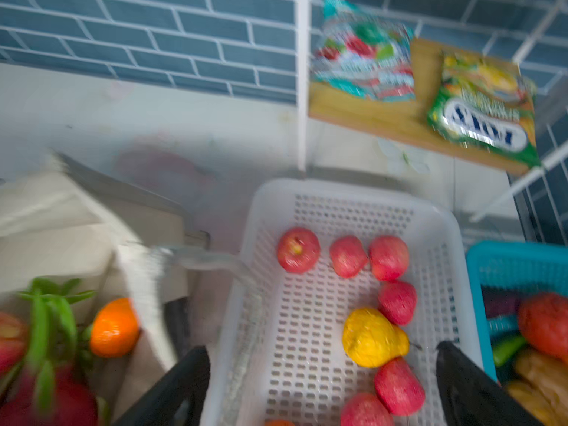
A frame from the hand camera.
Query: Relative to the gripper, how far over to the left or right is the red apple @ (298, 245)?
Result: Left 0.022m.
Query: Calculate the gripper-frame translation, excluding approach, that aligns the gripper with the white perforated plastic basket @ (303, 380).
Result: Left 0.016m; down 0.236m.
Query: The red apple @ (298, 245): still ahead of the fingertips after they advance 0.4m in the direction they face? Yes or no?
Result: No.
Query: Along the gripper's pointing direction, would the white perforated plastic basket lie beyond a 0.28m advance? Yes or no?
Result: No.
